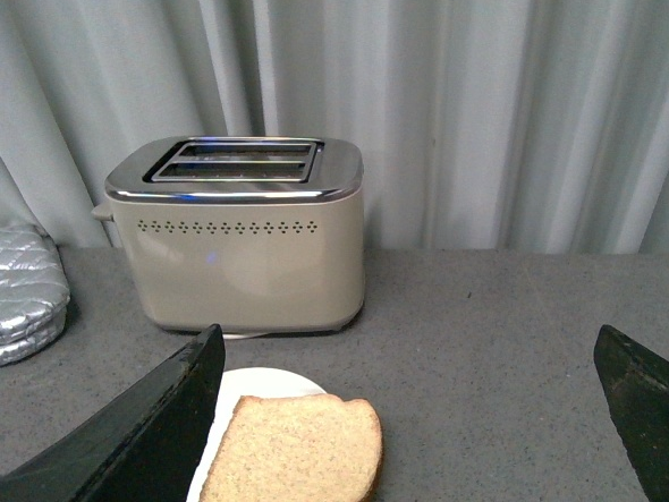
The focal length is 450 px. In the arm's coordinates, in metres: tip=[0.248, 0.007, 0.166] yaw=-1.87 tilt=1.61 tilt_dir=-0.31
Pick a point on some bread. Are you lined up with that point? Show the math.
Bread: at (297, 449)
Spot straight below the gripper: below the picture
Offset right in the picture ≈ -0.068 m
Offset up in the picture ≈ 0.161 m
Picture right, in the arm's axes = (cos(yaw), sin(yaw)) = (cos(-1.87), sin(-1.87)) = (-0.295, -0.956)
Picture up, in the arm's axes = (-sin(yaw), cos(yaw)) = (0.956, -0.295)
Move = offset right · picture right + offset up · picture up = -0.068 · (-0.295, -0.956) + 0.161 · (0.956, -0.295) = (0.174, 0.018) m
Goal = tip + move = (0.248, 0.007) + (0.174, 0.018) = (0.422, 0.025) m
Length of the move = √(0.174² + 0.018²) = 0.175 m
Lined up (within 0.02 m)? 0.175 ≥ 0.02, so no
